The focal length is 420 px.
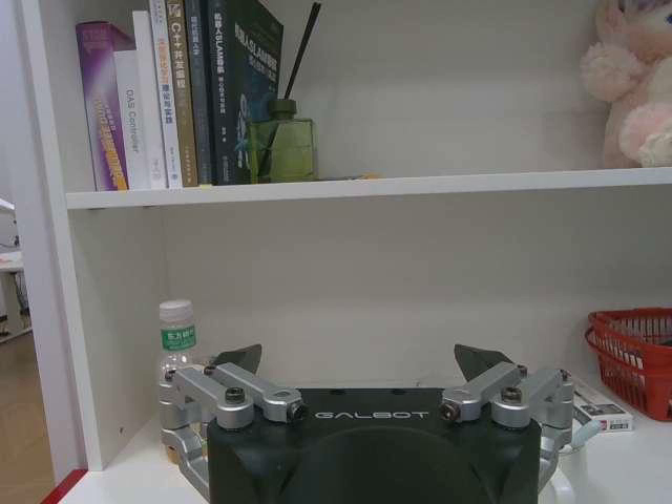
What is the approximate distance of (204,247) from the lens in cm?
71.7

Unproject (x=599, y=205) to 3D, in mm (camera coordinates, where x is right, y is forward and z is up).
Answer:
(438, 690, 89)

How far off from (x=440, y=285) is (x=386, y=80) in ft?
1.155

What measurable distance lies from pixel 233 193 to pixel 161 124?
14.2 cm

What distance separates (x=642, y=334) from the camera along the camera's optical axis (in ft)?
2.307

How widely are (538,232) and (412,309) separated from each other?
24.9 cm

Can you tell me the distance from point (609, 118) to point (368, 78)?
36.5cm

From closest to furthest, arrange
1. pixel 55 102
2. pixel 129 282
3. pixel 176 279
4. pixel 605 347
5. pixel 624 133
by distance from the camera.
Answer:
pixel 55 102 → pixel 624 133 → pixel 129 282 → pixel 605 347 → pixel 176 279

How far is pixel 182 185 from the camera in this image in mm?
515

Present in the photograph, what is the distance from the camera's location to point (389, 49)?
661mm

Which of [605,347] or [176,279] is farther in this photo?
[176,279]

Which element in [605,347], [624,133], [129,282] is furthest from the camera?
[605,347]

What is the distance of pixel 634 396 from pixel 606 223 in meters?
0.278

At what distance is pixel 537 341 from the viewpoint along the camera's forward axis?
72.6 cm

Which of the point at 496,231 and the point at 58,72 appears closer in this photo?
the point at 58,72

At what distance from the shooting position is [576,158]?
0.677 meters

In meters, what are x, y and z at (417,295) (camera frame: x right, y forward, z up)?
(0.138, 0.719, -0.065)

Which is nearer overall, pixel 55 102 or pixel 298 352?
pixel 55 102

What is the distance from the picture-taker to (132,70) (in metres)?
0.500

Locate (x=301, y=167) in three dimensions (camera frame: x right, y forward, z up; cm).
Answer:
(-4.9, 56.8, 12.4)

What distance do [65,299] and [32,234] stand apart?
336 millimetres

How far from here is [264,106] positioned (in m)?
0.616

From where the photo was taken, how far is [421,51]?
660mm
